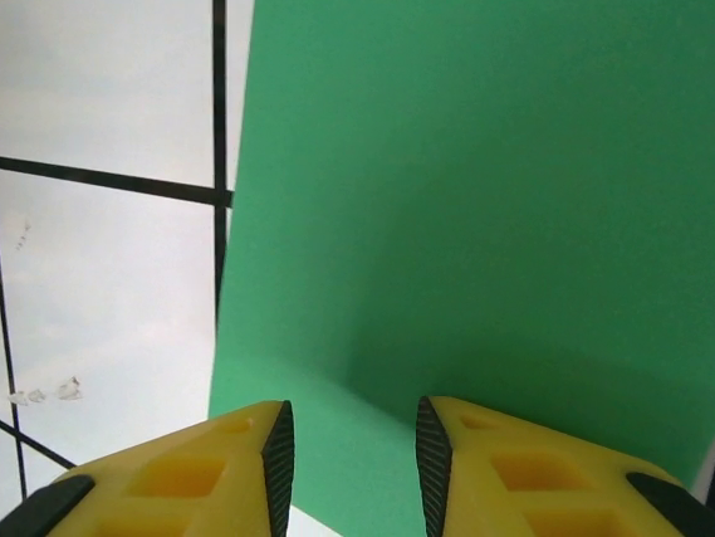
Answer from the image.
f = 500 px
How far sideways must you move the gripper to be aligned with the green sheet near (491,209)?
0.02 m right

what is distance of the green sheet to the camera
0.08 m

